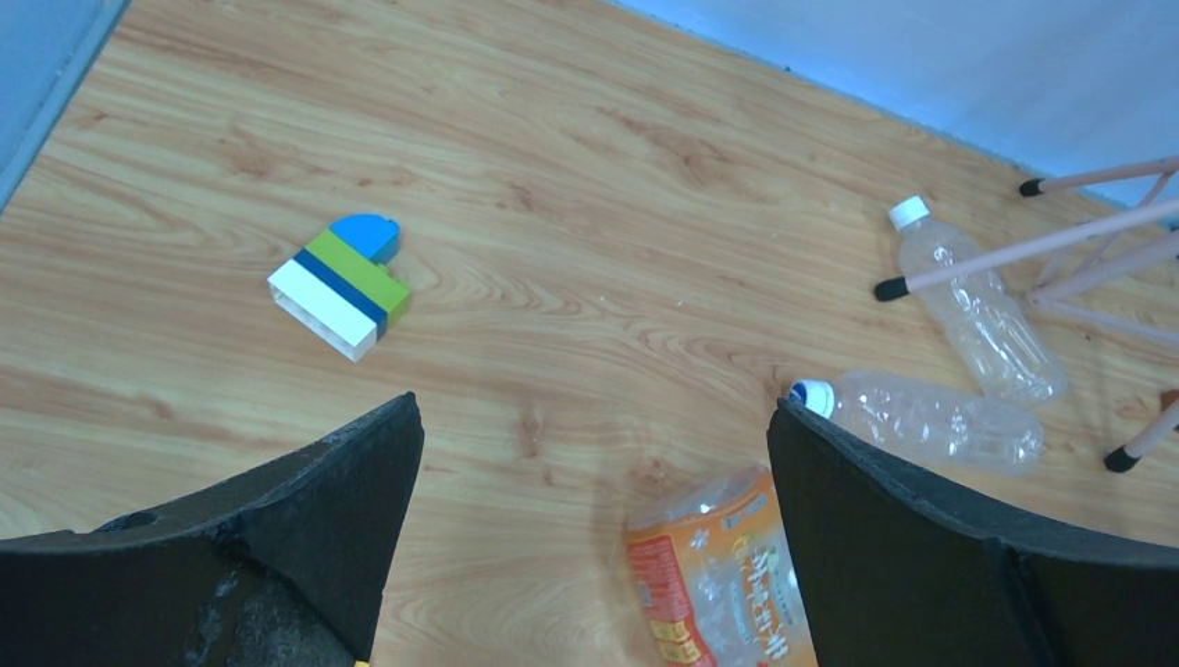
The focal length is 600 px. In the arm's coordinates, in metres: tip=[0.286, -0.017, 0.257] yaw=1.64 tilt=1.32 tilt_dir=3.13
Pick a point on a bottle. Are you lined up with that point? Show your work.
Bottle: at (934, 424)
Spot straight below the gripper: (467, 521)
Offset right in the image ≈ 0.327 m
Offset up in the image ≈ 0.077 m
Image right, in the arm's axes = (cos(yaw), sin(yaw)) = (cos(1.64), sin(1.64)) = (-0.069, 0.998)
Image up, in the arm's axes = (-sin(yaw), cos(yaw)) = (-0.998, -0.069)
Move = offset right * image right + offset up * image up = 0.327 * (-0.069, 0.998) + 0.077 * (-0.998, -0.069) = (-0.099, 0.321) m
New position = tip + move = (0.286, -0.017) + (-0.099, 0.321) = (0.187, 0.304) m
Length of the move = sqrt((-0.099)^2 + 0.321^2) = 0.336 m
Lined up (within 0.02 m)? 0.336 >= 0.02, so no
